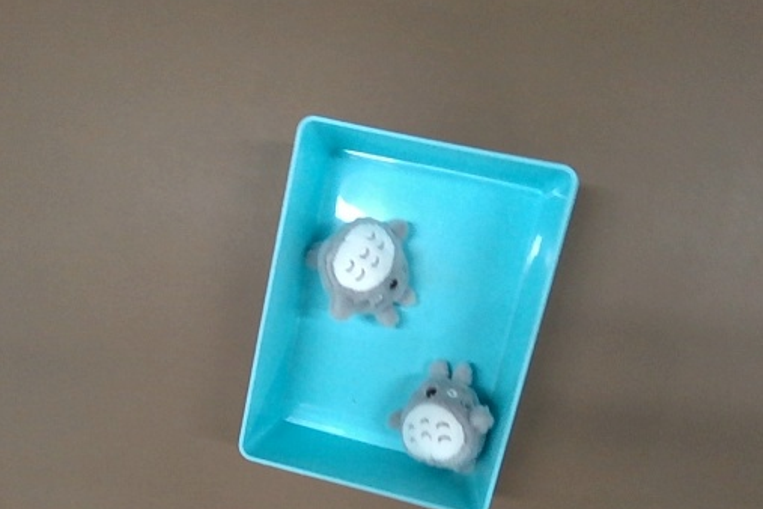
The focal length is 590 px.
Edge to edge, the grey plush toy @ (444, 423) spans 0.080m.
Relative to the camera, the blue container @ (488, 213) sits at a depth of 0.589m.
